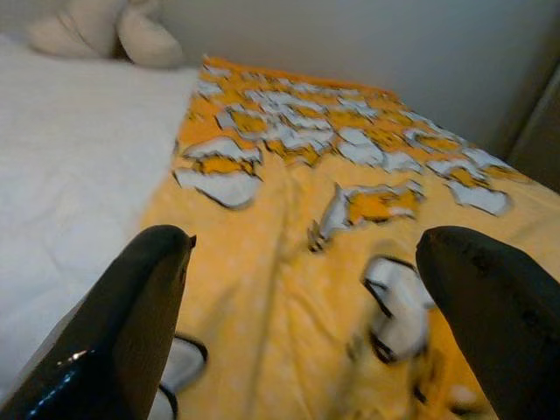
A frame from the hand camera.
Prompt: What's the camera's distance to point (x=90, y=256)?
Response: 0.376 meters

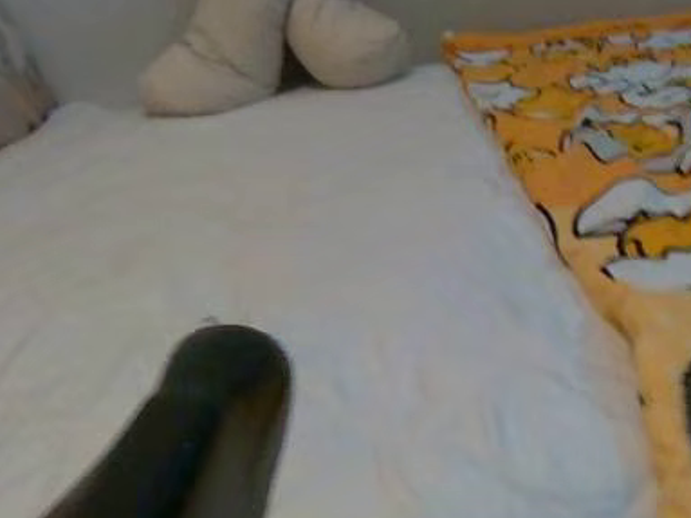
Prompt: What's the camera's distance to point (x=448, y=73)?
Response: 1.274 meters

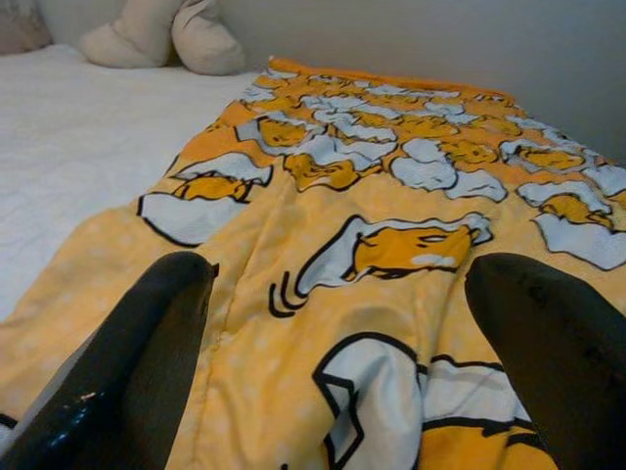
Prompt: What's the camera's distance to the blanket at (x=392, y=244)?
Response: 0.425 meters

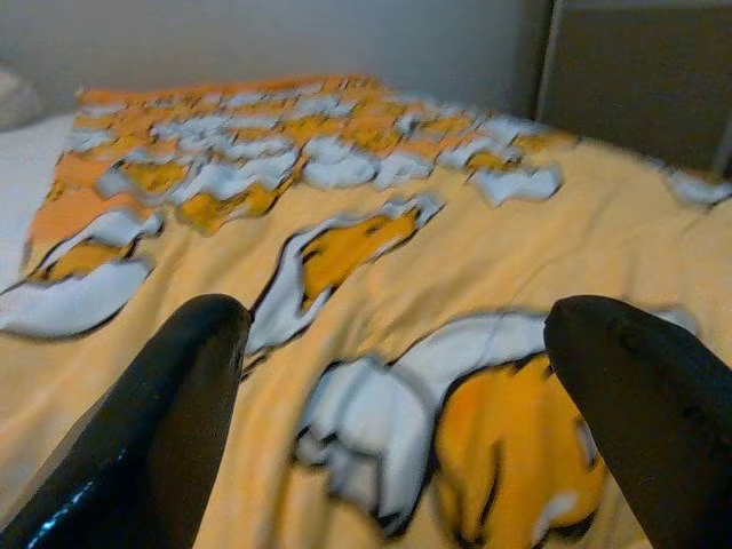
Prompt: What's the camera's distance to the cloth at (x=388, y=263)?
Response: 0.403 meters

